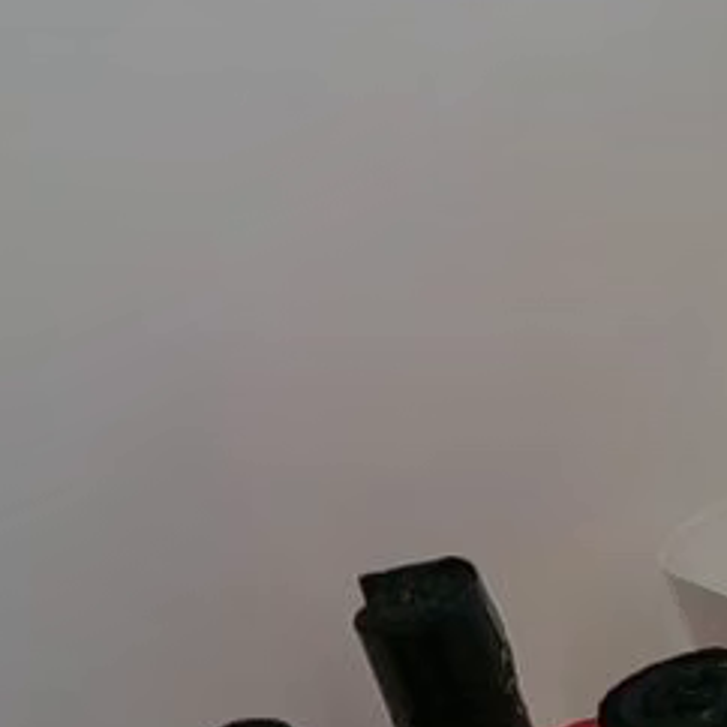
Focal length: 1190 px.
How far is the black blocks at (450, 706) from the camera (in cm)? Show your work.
Real span ~ 4.3 cm
Opposite edges: (392, 725), (518, 685)
Apparent span = sqrt((518 - 392)**2 + (725 - 685)**2) = 132 px
Distance = focal length * real span / apparent span = 1190 * 4.3 / 132 = 38.8 cm
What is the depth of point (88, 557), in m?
0.45
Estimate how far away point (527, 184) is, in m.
0.52
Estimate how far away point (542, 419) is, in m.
0.53
